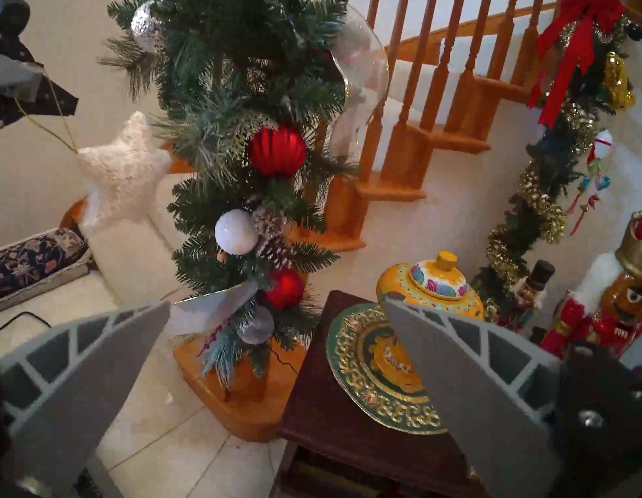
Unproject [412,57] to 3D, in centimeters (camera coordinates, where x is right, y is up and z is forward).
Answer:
(28.3, 56.5, 90.8)

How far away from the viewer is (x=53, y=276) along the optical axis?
1.293 meters

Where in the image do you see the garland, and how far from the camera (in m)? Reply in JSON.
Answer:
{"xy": [241, 76], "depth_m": 0.370}

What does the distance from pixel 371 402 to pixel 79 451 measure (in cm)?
46.3

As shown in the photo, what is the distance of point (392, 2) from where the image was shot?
31.93 inches

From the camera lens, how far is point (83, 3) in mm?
1047

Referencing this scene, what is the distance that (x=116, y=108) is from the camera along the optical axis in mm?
1422

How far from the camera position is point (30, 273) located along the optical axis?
3.951 ft

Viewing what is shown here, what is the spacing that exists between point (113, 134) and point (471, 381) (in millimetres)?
1890

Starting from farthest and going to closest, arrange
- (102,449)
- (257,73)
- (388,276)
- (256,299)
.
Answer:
1. (102,449)
2. (256,299)
3. (388,276)
4. (257,73)

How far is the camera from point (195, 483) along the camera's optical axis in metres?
0.873

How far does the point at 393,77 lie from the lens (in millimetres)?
943

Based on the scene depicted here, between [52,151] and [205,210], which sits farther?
[52,151]

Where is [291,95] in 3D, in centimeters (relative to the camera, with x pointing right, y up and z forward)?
(-3.4, 18.7, 37.5)

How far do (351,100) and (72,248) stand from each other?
159.0cm

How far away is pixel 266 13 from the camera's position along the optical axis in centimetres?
34.8

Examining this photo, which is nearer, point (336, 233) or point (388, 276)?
point (388, 276)

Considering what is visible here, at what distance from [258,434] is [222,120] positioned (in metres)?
0.954
